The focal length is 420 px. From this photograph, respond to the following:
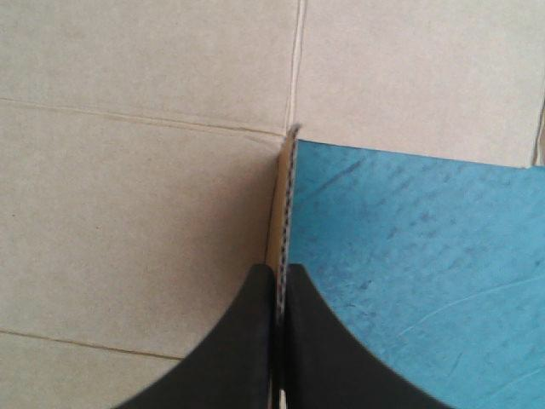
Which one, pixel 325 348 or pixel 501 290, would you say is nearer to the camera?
pixel 325 348

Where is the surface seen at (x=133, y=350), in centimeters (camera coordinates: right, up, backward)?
(-6.2, -7.5, -19.1)

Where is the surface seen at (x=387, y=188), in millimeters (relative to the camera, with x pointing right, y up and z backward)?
(49, -2, -179)

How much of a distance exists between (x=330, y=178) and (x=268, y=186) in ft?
0.09

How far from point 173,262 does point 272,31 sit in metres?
0.11

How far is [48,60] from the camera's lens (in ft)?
0.58

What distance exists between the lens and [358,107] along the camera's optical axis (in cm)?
17.4

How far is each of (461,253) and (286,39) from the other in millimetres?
117

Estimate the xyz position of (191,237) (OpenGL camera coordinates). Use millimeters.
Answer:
(-35, -23, -184)

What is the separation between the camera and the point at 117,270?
186mm

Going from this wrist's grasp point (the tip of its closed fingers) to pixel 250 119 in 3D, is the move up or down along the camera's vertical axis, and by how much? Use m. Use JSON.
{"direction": "up", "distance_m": 0.059}

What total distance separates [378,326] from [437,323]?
0.084 ft

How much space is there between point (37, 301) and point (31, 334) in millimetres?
16

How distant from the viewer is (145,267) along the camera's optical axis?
0.19 metres

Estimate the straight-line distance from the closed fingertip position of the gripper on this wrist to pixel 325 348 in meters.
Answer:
0.05

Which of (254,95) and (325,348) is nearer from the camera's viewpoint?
(325,348)

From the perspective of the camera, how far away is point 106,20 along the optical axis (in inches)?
6.84

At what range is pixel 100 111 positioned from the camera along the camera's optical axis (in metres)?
0.18

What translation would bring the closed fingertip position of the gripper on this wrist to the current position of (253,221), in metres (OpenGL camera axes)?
(-0.009, 0.016, -0.060)

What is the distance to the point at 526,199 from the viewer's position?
0.18 metres

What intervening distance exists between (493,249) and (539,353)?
0.174 ft

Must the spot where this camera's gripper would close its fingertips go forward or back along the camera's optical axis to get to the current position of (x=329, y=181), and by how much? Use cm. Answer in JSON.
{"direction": "forward", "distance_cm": 5.8}

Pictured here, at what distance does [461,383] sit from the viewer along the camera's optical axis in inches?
7.49

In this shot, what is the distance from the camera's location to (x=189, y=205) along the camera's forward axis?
182 mm

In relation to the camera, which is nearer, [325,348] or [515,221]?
[325,348]
